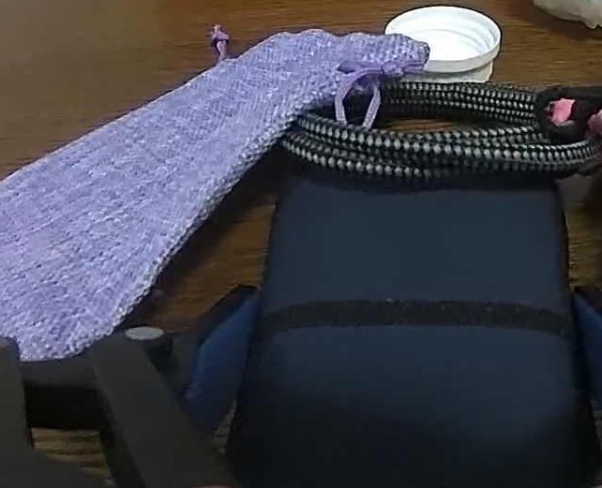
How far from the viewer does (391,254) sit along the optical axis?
0.144 m

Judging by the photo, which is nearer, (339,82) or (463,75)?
(339,82)

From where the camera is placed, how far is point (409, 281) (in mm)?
139

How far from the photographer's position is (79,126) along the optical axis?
9.64 inches

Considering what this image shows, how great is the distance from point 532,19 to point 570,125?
13.2 cm

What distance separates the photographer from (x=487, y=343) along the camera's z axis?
0.126 meters

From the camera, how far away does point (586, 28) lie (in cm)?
25.8

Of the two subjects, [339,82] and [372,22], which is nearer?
[339,82]

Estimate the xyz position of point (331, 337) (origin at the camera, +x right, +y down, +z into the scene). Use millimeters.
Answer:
(5, 18, 132)

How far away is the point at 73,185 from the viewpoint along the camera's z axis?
0.659 feet

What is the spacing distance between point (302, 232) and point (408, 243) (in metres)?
0.024

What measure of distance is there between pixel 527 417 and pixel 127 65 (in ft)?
0.711

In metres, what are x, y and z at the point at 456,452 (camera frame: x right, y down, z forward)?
(0.025, 0.036, 0.114)

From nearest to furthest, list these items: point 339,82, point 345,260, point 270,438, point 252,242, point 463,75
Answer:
point 270,438 → point 345,260 → point 339,82 → point 252,242 → point 463,75

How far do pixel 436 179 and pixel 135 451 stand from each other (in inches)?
4.15

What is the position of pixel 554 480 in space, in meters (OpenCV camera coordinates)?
(0.041, 0.042, 0.109)

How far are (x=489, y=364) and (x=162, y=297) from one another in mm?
92

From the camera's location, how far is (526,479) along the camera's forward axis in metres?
0.109

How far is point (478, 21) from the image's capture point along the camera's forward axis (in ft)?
0.762

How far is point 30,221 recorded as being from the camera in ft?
0.628

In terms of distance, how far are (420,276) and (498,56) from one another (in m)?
0.141

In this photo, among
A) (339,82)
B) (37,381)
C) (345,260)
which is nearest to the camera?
(37,381)

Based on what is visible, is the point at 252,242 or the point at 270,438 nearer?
the point at 270,438
